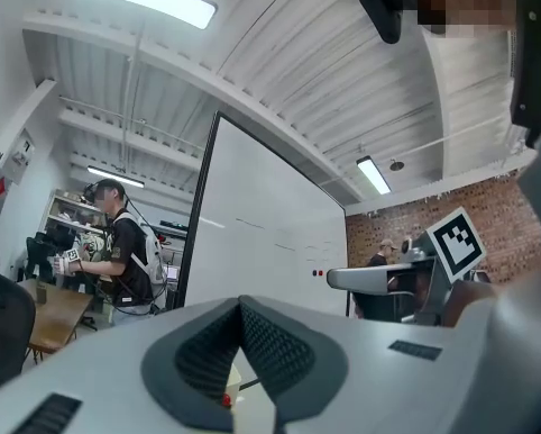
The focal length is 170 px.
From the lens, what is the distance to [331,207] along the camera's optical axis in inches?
49.31

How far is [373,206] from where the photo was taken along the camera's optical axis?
3.882 meters

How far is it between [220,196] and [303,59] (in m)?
1.826

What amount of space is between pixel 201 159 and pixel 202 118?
104.2 cm

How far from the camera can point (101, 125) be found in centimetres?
167.6

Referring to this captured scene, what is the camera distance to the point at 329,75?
1.524m

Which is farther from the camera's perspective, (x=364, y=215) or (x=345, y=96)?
(x=364, y=215)

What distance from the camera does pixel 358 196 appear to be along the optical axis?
3.829m

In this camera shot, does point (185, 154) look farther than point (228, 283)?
Yes

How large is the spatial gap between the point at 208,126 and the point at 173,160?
95.0 cm

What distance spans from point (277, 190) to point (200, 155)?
8.868ft

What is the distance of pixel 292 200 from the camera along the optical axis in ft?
2.724

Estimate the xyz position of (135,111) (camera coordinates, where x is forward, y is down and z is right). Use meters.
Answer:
(1.713, -1.546, -1.899)

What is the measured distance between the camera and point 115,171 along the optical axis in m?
3.020

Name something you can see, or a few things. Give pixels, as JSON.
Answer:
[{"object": "red magnet", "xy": [227, 400]}]

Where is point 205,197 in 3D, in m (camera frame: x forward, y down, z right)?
(0.463, -0.057, -0.186)

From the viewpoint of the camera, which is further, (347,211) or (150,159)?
(347,211)

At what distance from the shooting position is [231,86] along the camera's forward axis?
1568 mm
